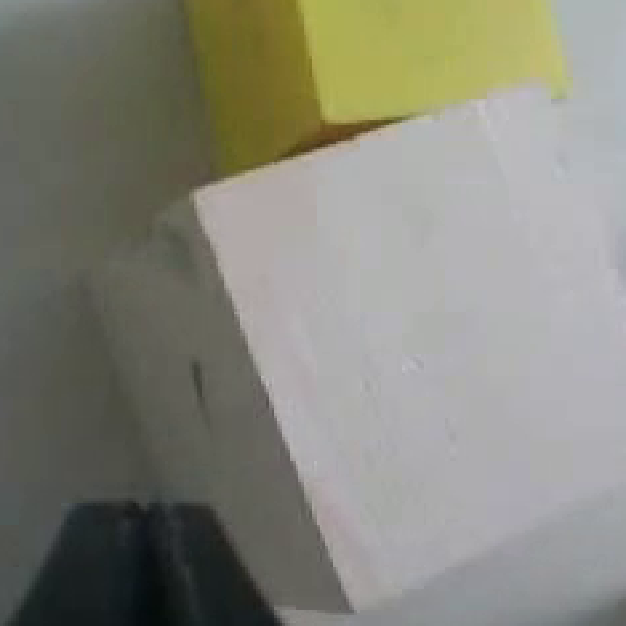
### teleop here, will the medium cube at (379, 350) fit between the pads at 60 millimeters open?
No.

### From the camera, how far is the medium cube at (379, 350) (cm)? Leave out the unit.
23.8

